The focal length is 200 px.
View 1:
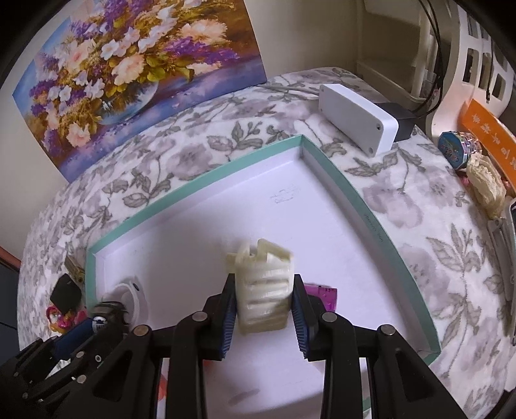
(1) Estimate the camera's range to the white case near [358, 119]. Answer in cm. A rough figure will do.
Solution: ~17 cm
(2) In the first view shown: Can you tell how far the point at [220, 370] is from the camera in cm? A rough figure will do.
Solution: ~13 cm
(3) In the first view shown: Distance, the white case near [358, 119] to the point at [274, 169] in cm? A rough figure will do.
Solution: ~11 cm
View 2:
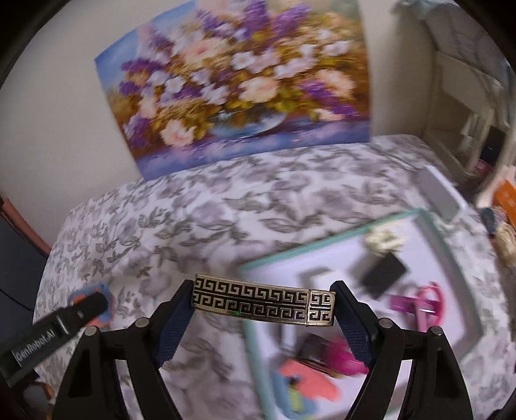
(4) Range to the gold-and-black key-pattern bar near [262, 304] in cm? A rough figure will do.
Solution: ~10 cm
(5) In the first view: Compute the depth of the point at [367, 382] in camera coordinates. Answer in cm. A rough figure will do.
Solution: ~10 cm
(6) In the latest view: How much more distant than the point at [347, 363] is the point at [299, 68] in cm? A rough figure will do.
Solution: ~15 cm
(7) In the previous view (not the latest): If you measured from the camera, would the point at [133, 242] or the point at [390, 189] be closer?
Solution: The point at [390, 189]
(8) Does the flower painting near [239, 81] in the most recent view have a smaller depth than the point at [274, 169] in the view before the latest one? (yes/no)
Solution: No
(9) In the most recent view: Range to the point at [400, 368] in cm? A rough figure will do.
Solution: ~14 cm
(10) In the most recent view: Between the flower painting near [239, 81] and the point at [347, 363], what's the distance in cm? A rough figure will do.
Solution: ~45 cm
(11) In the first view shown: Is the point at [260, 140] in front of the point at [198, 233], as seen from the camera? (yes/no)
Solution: No
